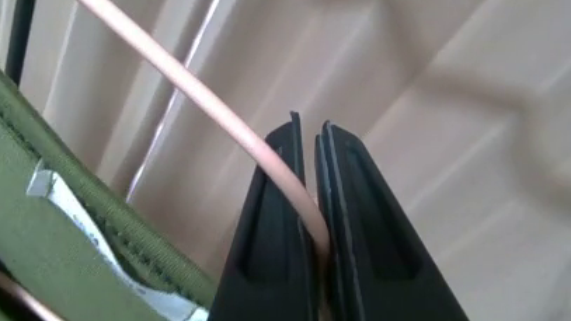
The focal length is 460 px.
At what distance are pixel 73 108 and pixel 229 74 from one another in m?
0.361

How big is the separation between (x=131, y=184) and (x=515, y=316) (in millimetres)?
708

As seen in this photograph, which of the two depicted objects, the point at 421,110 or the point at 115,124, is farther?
the point at 115,124

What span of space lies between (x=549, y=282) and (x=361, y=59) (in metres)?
0.360

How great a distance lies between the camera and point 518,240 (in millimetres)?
577

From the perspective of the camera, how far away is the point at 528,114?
0.506 meters

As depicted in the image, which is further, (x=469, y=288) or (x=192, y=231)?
(x=192, y=231)

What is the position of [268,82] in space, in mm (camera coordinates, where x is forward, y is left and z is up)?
(630, 23, 109)

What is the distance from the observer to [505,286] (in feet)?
1.963

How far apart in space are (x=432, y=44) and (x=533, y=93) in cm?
11.9

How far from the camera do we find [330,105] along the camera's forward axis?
1.974 feet

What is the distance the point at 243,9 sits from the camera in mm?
582

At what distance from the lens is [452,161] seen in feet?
1.891

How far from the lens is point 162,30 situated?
2.160 ft

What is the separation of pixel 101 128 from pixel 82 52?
14.2 cm

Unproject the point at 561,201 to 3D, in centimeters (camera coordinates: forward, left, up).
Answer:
(52.9, -32.0, -4.7)

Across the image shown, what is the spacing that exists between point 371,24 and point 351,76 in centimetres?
6.9

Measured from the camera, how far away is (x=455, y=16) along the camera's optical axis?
48.5 cm

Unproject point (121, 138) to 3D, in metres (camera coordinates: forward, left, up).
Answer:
(0.817, 0.296, 0.041)

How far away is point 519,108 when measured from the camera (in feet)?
1.660

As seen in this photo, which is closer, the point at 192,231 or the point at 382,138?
the point at 382,138
